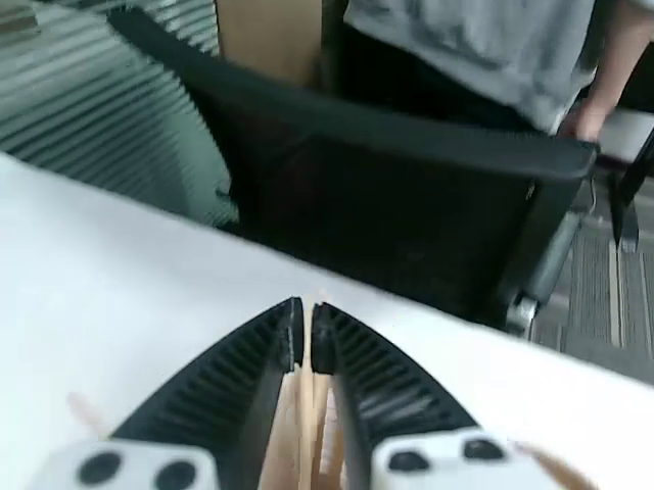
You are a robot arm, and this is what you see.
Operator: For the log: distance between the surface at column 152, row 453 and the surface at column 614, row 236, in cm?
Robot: Around 182.6 centimeters
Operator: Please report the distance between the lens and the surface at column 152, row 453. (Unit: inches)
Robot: Around 3.0 inches
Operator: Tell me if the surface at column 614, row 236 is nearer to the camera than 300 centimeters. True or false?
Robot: True
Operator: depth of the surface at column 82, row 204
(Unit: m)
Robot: Around 0.538 meters
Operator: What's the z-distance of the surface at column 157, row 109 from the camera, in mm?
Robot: Around 891 millimeters
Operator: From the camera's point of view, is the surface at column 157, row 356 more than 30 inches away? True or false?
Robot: False
